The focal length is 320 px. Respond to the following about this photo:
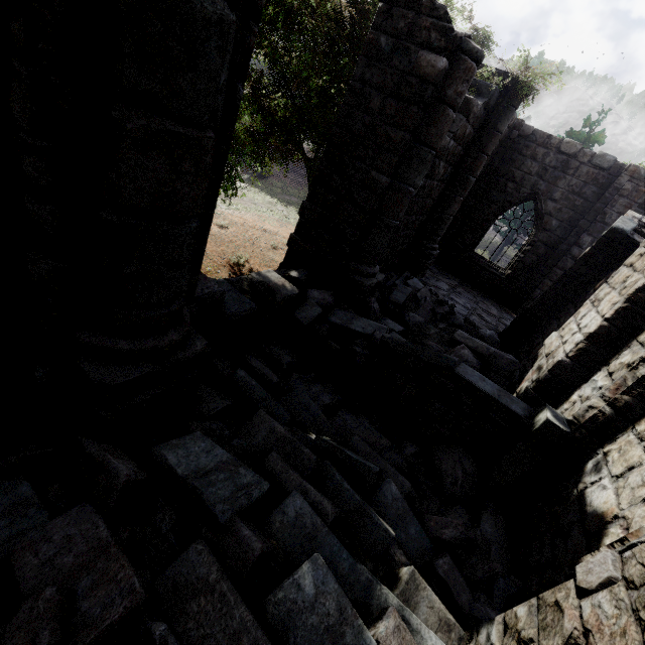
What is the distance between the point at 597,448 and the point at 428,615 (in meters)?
2.79

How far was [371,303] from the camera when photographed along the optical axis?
6613mm

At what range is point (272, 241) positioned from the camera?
11617 mm

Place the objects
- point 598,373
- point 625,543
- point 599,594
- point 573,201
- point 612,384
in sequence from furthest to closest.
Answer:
1. point 573,201
2. point 598,373
3. point 612,384
4. point 625,543
5. point 599,594

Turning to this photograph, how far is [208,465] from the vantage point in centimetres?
257

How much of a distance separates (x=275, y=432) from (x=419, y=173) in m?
4.74

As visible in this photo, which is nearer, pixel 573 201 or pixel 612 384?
pixel 612 384

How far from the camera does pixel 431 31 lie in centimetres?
445

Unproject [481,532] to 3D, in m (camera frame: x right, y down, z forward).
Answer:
(1.96, 2.59, 3.98)

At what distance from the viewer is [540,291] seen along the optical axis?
12.6 meters

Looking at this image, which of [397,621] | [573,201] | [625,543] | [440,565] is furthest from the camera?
[573,201]

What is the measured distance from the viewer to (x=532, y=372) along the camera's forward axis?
5387 millimetres

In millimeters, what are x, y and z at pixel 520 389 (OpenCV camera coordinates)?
(3217, 1089, 5238)

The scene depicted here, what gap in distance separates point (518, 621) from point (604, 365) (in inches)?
137

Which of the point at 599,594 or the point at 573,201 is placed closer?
the point at 599,594

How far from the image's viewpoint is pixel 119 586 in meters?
1.76

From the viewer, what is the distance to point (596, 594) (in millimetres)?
1838

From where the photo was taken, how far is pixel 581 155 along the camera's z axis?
11547mm

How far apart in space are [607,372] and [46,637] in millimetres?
5577

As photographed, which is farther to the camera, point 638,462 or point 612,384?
point 612,384

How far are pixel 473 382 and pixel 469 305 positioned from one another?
8.15 m

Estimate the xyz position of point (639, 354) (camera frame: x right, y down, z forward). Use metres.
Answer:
(3.66, 0.37, 3.72)

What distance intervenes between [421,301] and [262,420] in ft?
19.4
